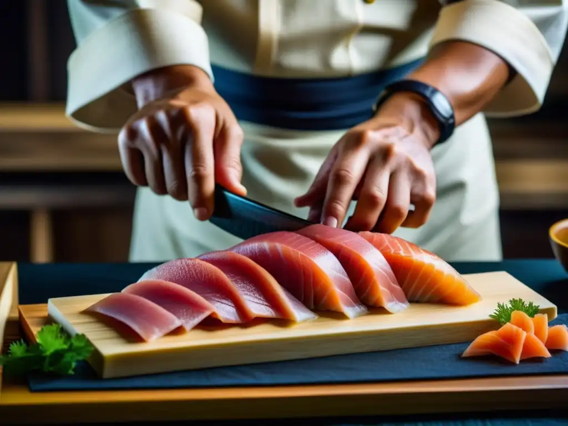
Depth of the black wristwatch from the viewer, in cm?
106
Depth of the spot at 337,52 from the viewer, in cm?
116
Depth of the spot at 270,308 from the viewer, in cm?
90
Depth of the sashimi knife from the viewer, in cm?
102
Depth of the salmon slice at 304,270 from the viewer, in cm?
92
